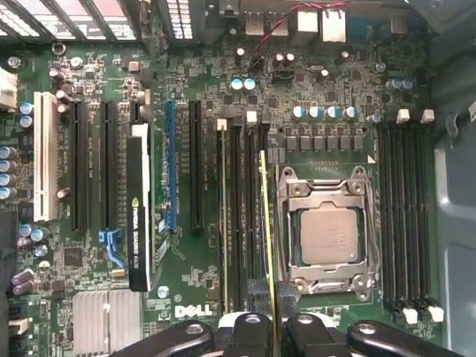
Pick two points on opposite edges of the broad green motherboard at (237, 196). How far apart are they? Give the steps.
Actual size: about 30.5 cm
Endpoints: (16, 209), (431, 185)
Size in pixels = sqrt((431 - 16)^2 + (209 - 185)^2) = 416 px
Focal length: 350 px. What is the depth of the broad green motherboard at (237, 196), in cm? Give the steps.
Distance from the camera = focal length * actual size / size in pixels = 350 * 30.5 / 416 = 25.7 cm
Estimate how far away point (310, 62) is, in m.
0.269
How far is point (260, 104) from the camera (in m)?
0.264
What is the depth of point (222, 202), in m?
0.255
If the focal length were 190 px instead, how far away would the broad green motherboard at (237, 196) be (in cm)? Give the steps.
Distance from the camera = focal length * actual size / size in pixels = 190 * 30.5 / 416 = 13.9 cm
